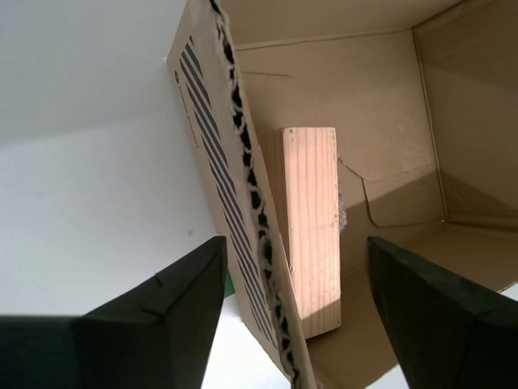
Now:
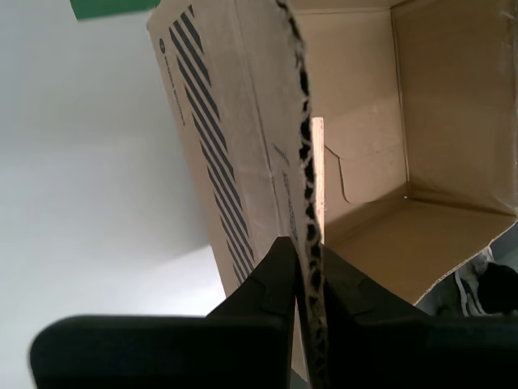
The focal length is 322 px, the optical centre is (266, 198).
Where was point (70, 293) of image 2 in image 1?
[47, 274]
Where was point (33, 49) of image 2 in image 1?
out of view
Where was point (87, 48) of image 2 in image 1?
out of view
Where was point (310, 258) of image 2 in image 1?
on the gripper
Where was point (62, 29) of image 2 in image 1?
out of view
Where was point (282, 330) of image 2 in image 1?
on the gripper
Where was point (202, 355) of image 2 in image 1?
on the gripper
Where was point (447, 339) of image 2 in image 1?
on the gripper
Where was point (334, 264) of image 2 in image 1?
on the gripper
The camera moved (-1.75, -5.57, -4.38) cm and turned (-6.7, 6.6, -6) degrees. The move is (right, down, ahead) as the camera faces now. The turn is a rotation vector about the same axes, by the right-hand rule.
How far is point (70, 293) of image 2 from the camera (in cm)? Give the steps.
Match in image 1: (47, 274)
Lens distortion: small
Corrected for the turn = (47, 274) rotated by (6.7, -6.6, 6) degrees = (-13, 213)
Disparity in x = -13 - 70 = -83 px
Pixels from centre = -13 - 266 = -279 px
Depth = (focal length × move right - pixels from centre × move ahead) / disparity = (322 × (-1.75) - (-279) × (-4.38)) / (-83) = (-563.5 - 1222.02) / (-83) = -1785.52 / (-83) = 21.5 cm
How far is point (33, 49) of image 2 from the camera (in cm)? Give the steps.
Match in image 1: out of view, so can't triangulate
Depth by eye ≈ 18.0 cm
